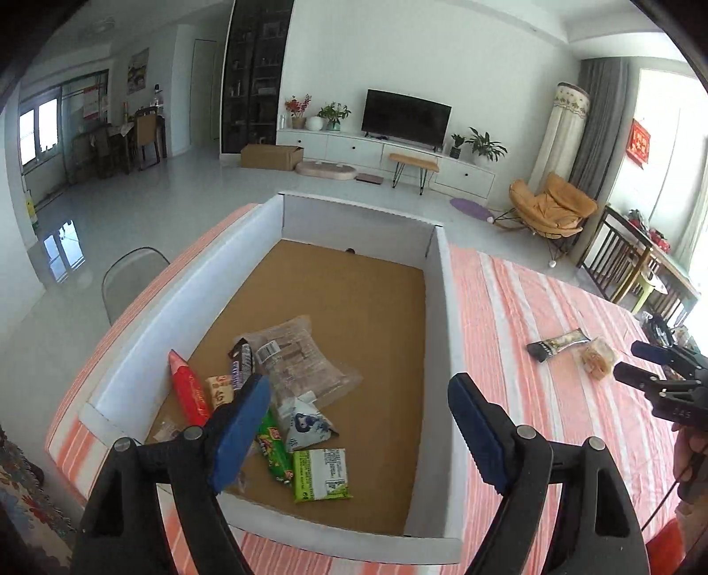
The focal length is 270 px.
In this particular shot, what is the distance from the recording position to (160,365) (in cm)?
23.3

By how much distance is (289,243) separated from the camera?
19.67 inches

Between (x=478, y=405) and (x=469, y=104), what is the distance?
3025mm

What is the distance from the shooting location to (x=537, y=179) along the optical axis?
2.13 m

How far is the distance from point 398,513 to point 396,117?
298.4 cm

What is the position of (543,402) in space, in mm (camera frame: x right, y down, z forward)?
(264, 142, 304)

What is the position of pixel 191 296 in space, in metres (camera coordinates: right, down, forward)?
(-0.194, -0.008, 0.276)

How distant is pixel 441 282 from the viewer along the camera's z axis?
0.33m

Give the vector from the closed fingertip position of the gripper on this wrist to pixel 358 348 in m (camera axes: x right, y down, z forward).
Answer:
(0.002, 0.022, 0.208)

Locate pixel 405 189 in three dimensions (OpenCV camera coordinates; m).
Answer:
(0.462, -1.107, 2.465)

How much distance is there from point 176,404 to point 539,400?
0.47m

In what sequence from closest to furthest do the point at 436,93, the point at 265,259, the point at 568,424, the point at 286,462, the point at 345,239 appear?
1. the point at 286,462
2. the point at 568,424
3. the point at 265,259
4. the point at 345,239
5. the point at 436,93

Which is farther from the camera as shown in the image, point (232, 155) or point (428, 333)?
point (232, 155)

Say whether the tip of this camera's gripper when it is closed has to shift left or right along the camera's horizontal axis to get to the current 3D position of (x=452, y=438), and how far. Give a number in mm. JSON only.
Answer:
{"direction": "right", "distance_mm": 71}

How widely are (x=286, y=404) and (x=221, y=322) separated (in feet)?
0.50

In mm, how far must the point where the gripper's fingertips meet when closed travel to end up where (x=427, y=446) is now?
152

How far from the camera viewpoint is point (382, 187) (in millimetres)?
2398

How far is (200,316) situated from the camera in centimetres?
30.4

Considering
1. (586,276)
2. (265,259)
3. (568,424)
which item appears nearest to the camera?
(568,424)

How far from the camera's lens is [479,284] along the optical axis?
0.49 m

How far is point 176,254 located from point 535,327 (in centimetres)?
165.9

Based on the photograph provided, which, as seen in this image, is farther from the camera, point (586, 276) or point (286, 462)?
point (586, 276)

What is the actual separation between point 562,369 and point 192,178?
311.8 cm

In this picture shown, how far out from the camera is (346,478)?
209 mm

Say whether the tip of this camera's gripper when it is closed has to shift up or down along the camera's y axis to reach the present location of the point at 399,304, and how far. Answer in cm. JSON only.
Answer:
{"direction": "up", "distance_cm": 3.3}

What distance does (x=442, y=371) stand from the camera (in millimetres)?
250

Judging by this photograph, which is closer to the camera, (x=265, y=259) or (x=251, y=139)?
(x=265, y=259)
